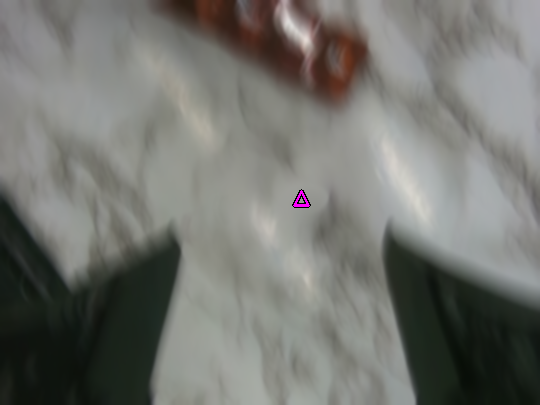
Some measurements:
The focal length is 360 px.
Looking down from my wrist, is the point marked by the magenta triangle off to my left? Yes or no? no
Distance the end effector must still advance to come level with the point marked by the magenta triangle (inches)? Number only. 2.8
